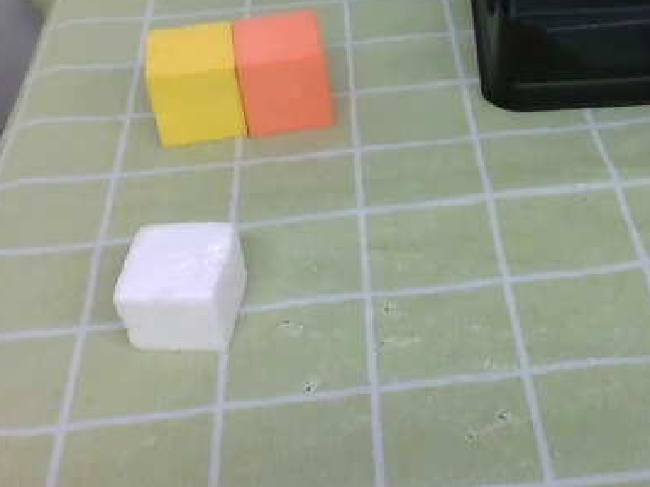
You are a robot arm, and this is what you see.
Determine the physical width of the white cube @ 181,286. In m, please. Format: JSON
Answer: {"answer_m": 0.045}
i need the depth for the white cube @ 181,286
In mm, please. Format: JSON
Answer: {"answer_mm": 342}
